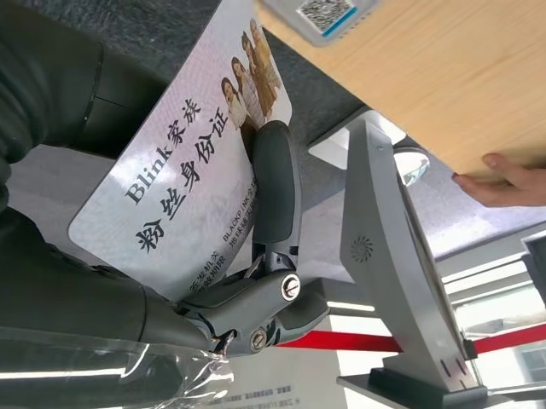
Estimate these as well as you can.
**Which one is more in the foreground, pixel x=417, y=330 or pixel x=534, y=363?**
Pixel x=417, y=330.

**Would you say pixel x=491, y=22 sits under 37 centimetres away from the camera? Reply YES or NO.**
YES.

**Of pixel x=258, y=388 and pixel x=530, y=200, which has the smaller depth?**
Pixel x=530, y=200.

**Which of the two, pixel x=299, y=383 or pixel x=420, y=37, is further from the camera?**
Pixel x=299, y=383.

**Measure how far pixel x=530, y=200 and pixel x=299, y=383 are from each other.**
Roughly 303.7 centimetres.

